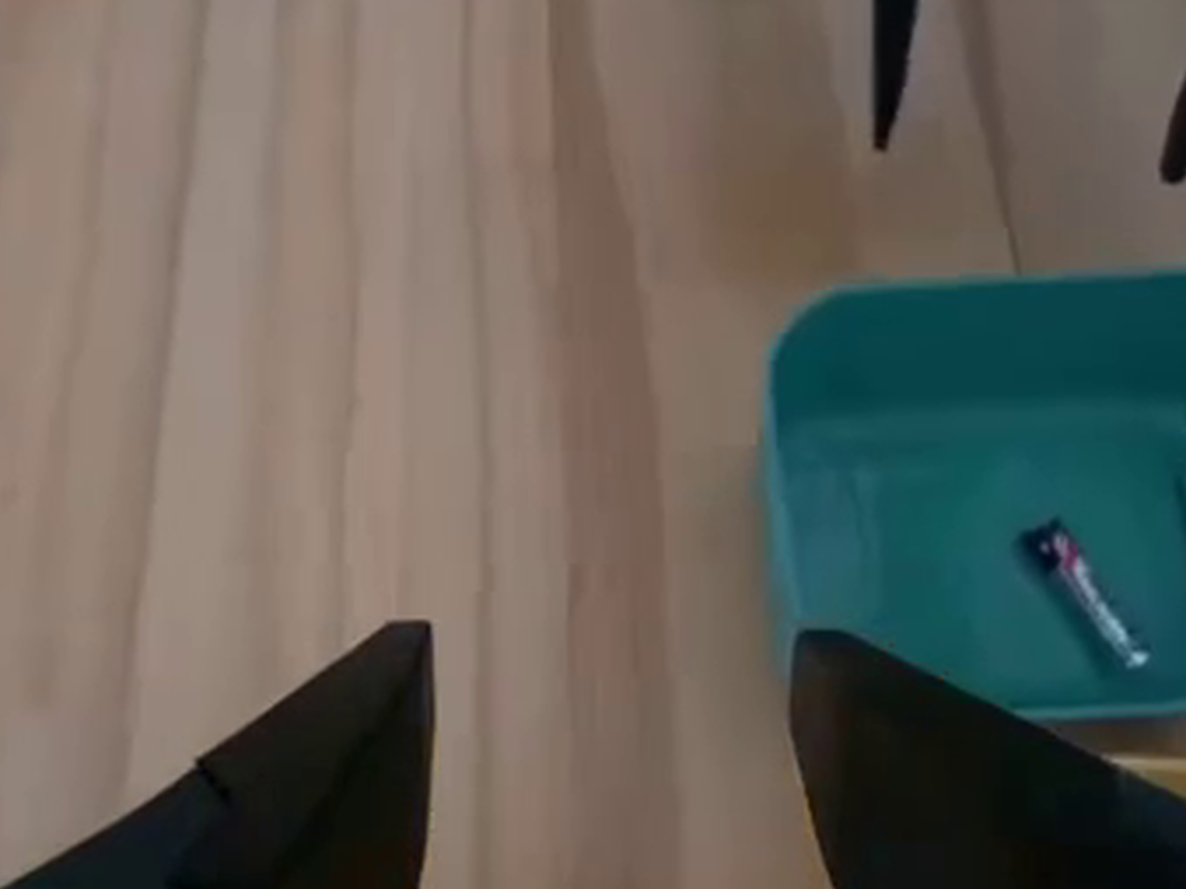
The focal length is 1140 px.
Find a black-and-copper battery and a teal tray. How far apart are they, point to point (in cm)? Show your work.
Black-and-copper battery: pixel (1051, 551), depth ≈ 30.5 cm
Teal tray: pixel (991, 407), depth ≈ 32.1 cm
Offset in the image plane ≈ 4.1 cm
Depth offset = 32.1 - 30.5 = 1.6 cm
Straight-line distance = sqrt(offset in the image plane^2 + depth offset^2) = sqrt(4.1^2 + 1.6^2) = 4.4 cm
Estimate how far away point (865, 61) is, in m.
0.368
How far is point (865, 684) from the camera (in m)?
0.090
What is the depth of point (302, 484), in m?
0.319
